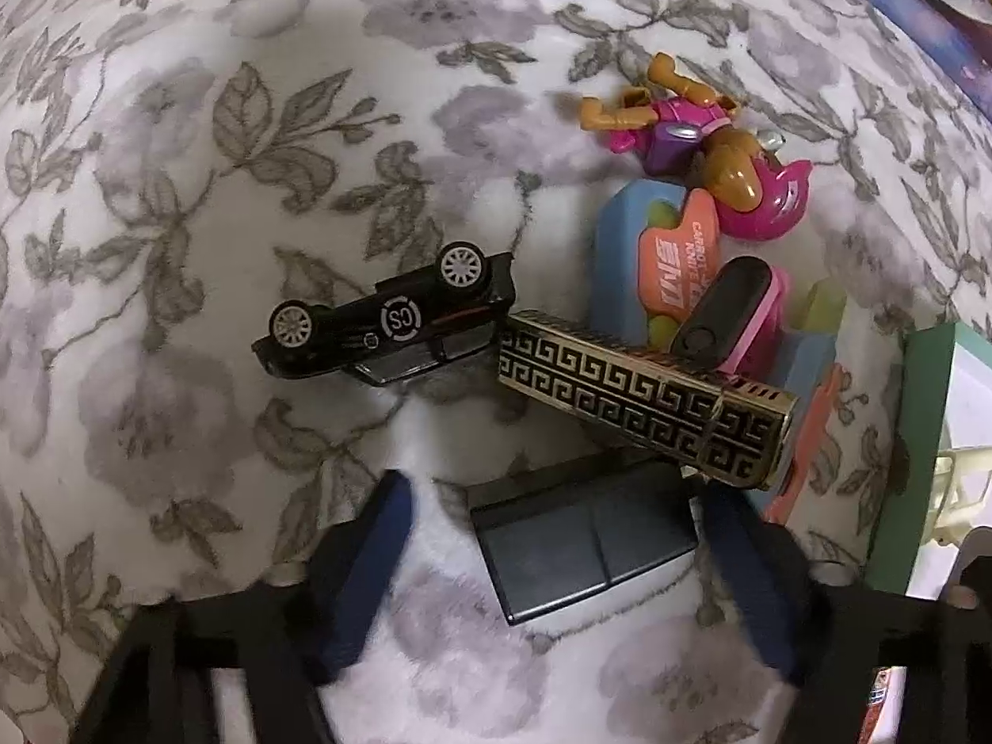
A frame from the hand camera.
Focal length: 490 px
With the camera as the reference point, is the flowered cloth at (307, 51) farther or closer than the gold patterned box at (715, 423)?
farther
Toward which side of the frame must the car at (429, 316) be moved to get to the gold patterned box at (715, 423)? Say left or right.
right
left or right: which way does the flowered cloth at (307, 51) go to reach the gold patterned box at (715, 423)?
right
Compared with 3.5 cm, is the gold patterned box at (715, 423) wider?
no
